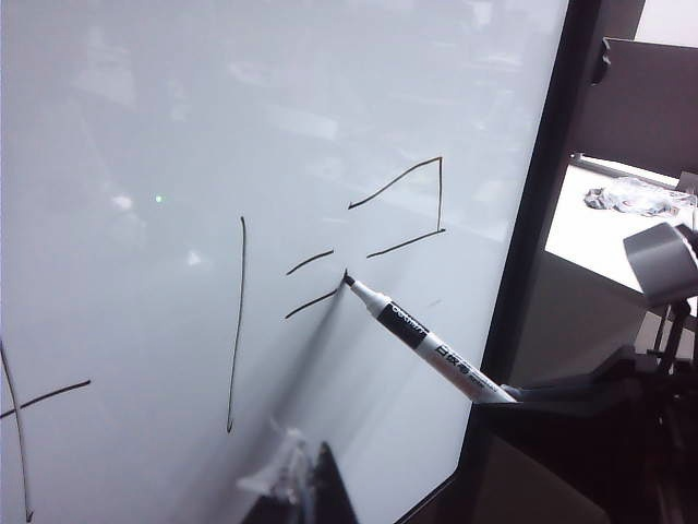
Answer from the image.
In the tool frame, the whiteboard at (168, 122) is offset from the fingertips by 2.6 inches to the left, 1.3 inches up and 5.0 inches forward.
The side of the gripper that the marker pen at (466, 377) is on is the right.
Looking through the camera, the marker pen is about 10.8 inches away.
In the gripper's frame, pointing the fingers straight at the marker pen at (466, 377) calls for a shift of 2.7 inches to the right and 4.3 inches down.
